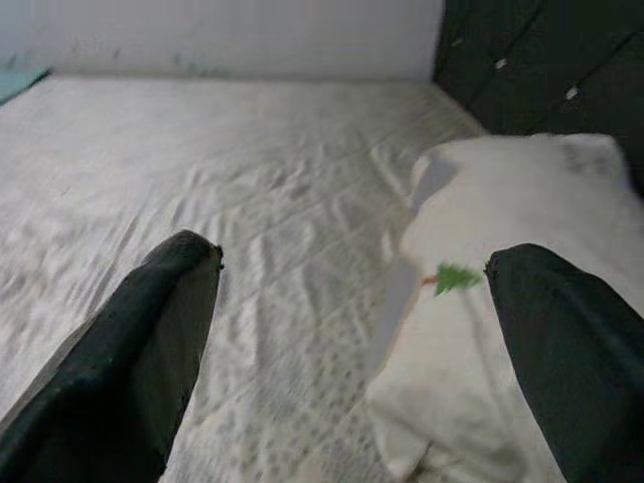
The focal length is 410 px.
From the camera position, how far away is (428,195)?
550 millimetres

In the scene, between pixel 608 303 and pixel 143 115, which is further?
pixel 143 115

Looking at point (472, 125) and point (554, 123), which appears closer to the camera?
point (554, 123)

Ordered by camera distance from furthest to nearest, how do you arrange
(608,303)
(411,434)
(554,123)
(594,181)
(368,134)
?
(368,134)
(554,123)
(594,181)
(411,434)
(608,303)

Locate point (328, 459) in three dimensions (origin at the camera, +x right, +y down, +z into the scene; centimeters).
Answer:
(0.5, 20.6, 38.0)

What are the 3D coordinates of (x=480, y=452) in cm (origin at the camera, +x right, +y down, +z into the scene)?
(12.7, 17.4, 33.2)

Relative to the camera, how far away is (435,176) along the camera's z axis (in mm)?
596

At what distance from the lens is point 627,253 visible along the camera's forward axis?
0.393m

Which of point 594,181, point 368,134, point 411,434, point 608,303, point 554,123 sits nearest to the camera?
point 608,303

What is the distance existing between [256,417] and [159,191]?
487 millimetres

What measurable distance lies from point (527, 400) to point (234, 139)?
0.927 meters

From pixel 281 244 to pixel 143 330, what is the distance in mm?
579

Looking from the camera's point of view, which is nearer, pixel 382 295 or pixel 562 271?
pixel 562 271

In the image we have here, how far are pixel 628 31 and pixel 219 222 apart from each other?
0.704 m

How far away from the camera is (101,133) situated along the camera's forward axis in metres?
0.933

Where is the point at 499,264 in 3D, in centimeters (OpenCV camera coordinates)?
(4.4, 0.7, 10.3)

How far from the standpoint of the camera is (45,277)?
1.823 feet

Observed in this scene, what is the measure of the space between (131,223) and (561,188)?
0.617 meters

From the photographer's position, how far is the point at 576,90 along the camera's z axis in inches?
29.16

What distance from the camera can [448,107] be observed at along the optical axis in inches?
46.57

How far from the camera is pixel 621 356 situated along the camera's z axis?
6.2 cm

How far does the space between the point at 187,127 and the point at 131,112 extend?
0.603 feet

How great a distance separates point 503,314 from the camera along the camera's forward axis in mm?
100
